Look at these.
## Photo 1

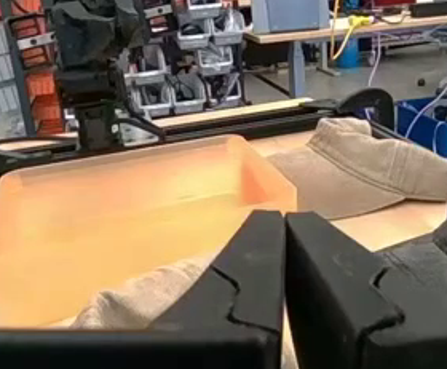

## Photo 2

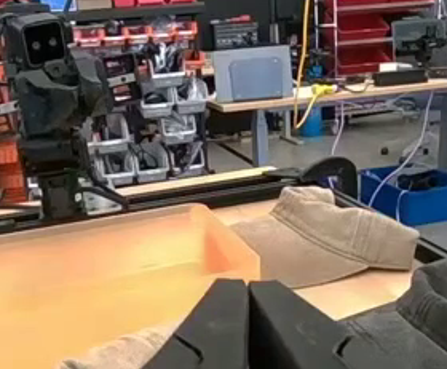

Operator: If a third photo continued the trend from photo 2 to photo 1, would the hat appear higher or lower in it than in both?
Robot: higher
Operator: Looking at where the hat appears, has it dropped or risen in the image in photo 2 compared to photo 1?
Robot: dropped
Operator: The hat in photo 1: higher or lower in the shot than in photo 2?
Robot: higher
